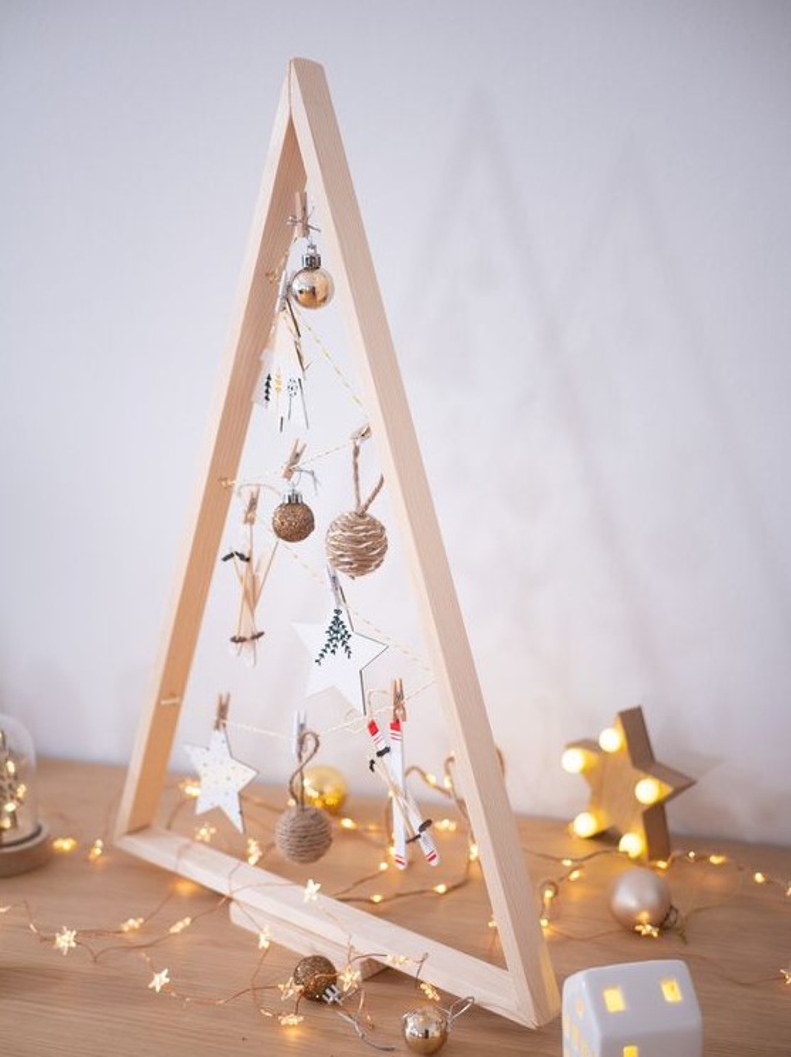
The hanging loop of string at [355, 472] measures 1.8cm across.
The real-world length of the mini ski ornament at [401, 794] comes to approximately 9.6cm.
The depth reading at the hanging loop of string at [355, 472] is 85.9cm.
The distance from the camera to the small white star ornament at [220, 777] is 98.4cm.
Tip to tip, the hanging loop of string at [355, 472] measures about 4.9cm.
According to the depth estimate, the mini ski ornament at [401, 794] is 87.0cm from the camera.
